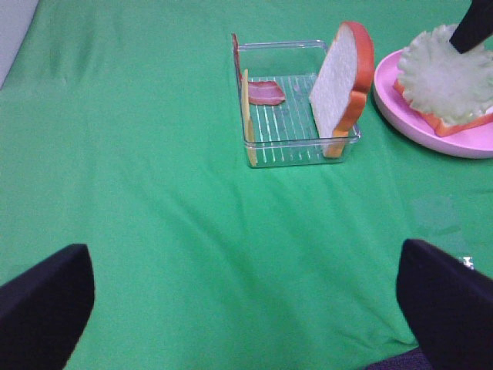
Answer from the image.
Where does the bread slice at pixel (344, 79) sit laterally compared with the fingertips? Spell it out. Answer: eleven centimetres to the right
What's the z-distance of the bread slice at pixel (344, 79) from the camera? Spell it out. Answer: forty-one centimetres
